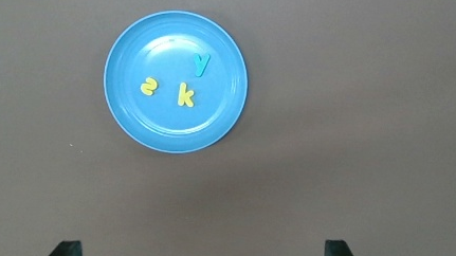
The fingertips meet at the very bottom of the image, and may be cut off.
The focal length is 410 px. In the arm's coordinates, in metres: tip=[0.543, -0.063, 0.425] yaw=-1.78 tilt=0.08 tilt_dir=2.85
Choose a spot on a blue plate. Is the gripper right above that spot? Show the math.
Blue plate: pixel (175, 79)
Where the gripper would land: (225, 87)
Gap right in the picture ≈ -0.071 m
Gap up in the picture ≈ 0.013 m
Picture right, in the arm's axes = (cos(yaw), sin(yaw)) = (cos(-1.78), sin(-1.78)) = (-0.208, -0.978)
Picture up, in the arm's axes = (-sin(yaw), cos(yaw)) = (0.978, -0.208)
Move = gap right · picture right + gap up · picture up = -0.071 · (-0.208, -0.978) + 0.013 · (0.978, -0.208) = (0.027, 0.067) m
Target = tip + move = (0.543, -0.063) + (0.027, 0.067) = (0.570, 0.004) m
Distance to move = √(0.027² + 0.067²) = 0.072 m
Lined up (within 0.02 m)? 0.072 ≥ 0.02, so no
